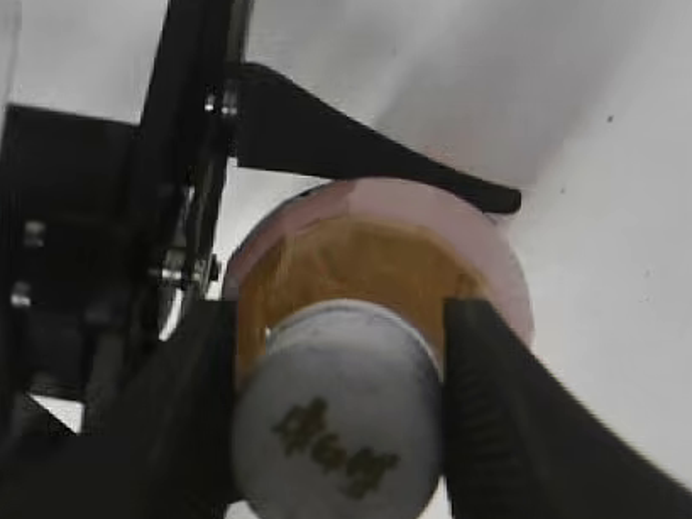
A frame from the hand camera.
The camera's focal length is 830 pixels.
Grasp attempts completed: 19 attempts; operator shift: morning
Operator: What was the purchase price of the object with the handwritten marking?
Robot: The photo cannot show this.
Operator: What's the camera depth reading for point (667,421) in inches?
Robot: 13.0
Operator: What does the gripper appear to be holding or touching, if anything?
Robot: A whitish, rounded object with dark handwriting.
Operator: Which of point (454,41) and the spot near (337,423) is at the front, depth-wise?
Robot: spot near (337,423)
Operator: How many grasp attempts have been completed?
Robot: 19 attempts
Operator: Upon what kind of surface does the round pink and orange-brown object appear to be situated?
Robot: The round object appears to be on a pale, whitish surface.
